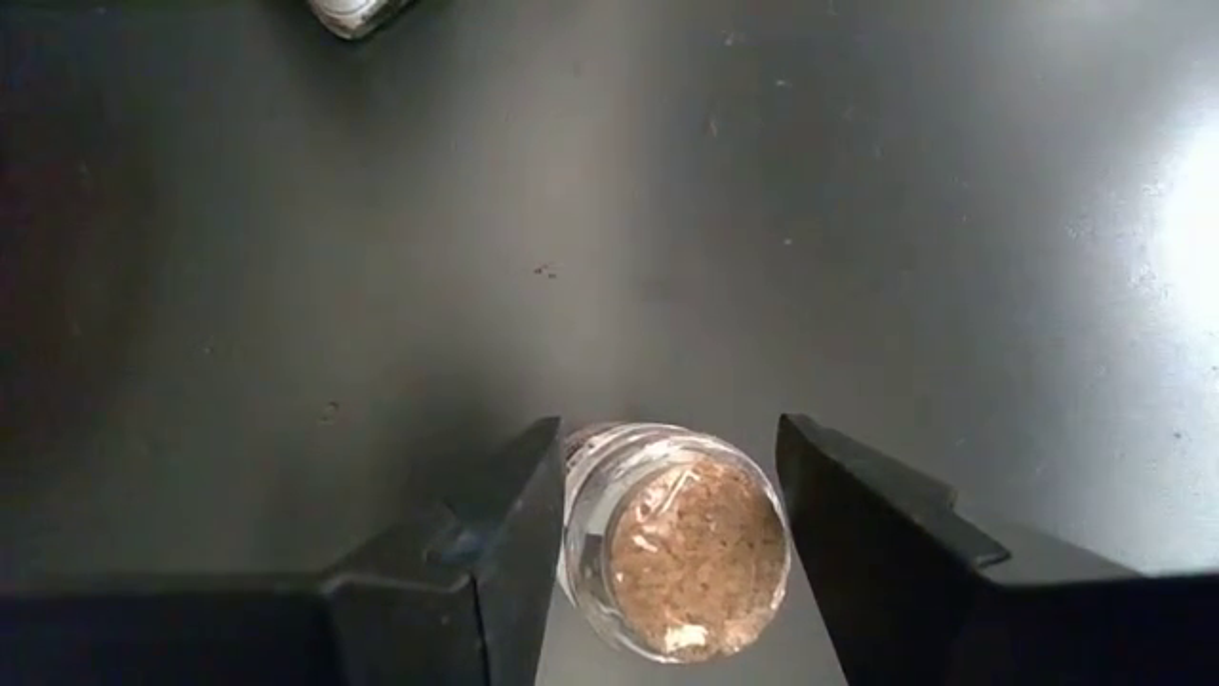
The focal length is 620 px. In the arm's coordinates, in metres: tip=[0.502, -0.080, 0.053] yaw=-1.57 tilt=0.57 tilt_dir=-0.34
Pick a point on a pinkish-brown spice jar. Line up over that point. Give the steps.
Pinkish-brown spice jar: at (671, 553)
Where the gripper would land: (667, 450)
Gap right in the picture ≈ -0.003 m
Gap up in the picture ≈ -0.017 m
Picture right, in the arm's axes = (cos(yaw), sin(yaw)) = (cos(-1.57), sin(-1.57)) = (0.001, -1.000)
Picture up, in the arm's axes = (-sin(yaw), cos(yaw)) = (1.000, 0.001)
Move = gap right × picture right + gap up × picture up = -0.003 × (0.001, -1.000) + (-0.017) × (1.000, 0.001) = (-0.017, 0.003) m
Goal = tip + move = (0.502, -0.080) + (-0.017, 0.003) = (0.485, -0.077) m
Length of the move = √((-0.017)² + 0.003²) = 0.017 m
Lined up to begin with (within 0.02 m)? 0.017 < 0.02, so yes
